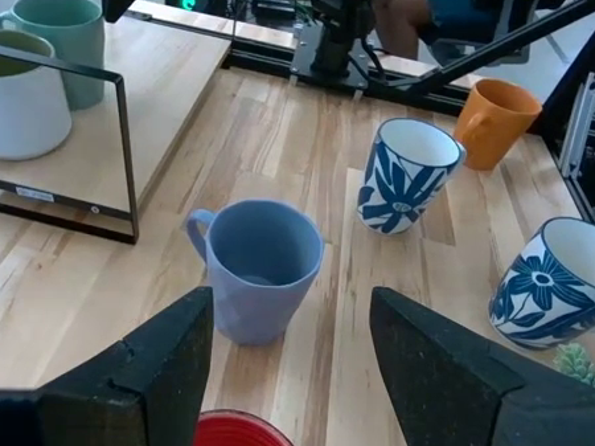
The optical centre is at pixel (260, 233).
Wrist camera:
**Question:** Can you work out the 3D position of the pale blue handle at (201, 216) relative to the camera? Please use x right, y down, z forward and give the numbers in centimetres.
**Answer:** (-4.7, -1.3, 35.0)

